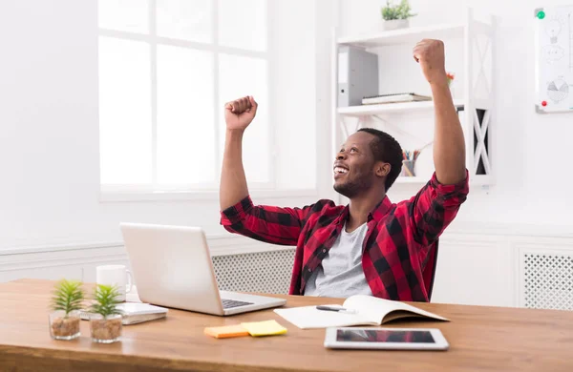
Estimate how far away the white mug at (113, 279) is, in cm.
195.4
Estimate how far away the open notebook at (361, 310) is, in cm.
167.3
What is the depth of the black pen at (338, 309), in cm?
178.5
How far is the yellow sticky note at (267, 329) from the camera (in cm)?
157.0
